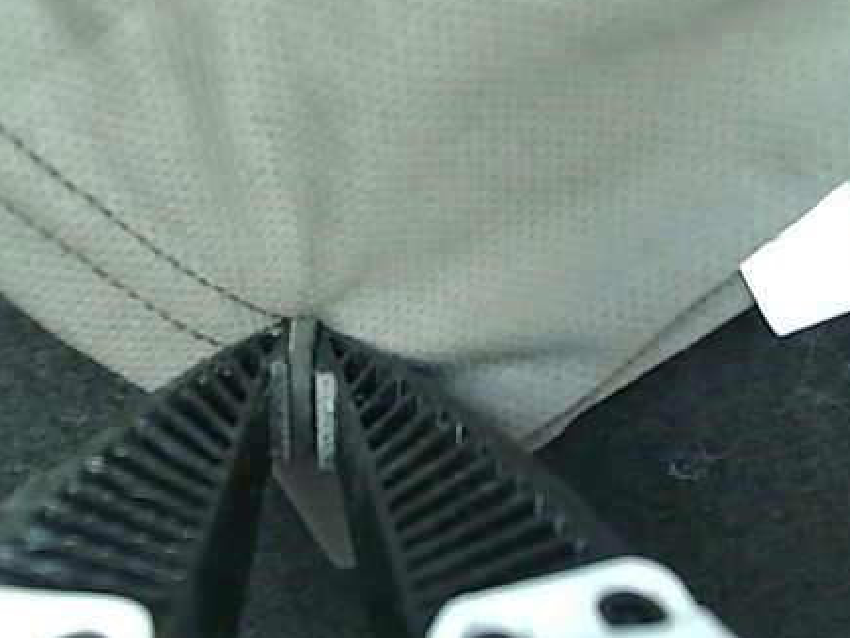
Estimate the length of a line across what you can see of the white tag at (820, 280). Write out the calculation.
True size: about 1.6 cm
Opposite edges: (795, 222), (837, 317)
Size in pixels = sqrt((837 - 795)^2 + (317 - 222)^2) = 104 px
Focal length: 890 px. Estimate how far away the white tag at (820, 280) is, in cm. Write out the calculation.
Distance from the camera = focal length * true size / size in pixels = 890 * 1.6 / 104 = 13.7 cm
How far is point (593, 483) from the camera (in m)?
0.148
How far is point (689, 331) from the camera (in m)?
0.151
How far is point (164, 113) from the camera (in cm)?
13.9
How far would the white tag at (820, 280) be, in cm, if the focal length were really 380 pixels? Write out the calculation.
Distance from the camera = focal length * true size / size in pixels = 380 * 1.6 / 104 = 5.8 cm
